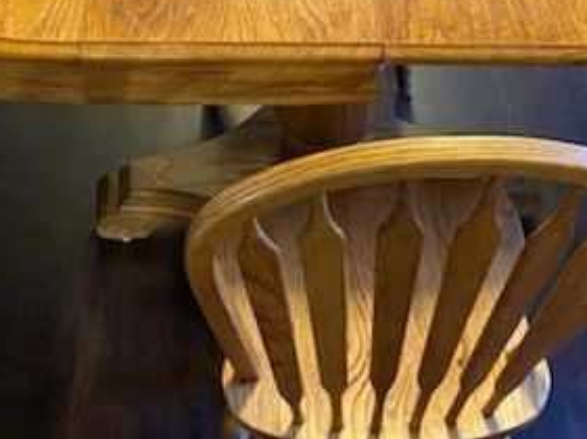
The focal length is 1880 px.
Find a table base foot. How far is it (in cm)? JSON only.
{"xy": [182, 178], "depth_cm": 298.4}
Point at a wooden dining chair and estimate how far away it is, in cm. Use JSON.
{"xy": [408, 316], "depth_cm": 215.6}
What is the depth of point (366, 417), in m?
2.266
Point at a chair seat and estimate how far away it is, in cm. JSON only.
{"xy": [358, 325], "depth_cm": 235.9}
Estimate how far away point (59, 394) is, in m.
2.750
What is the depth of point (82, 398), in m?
2.746
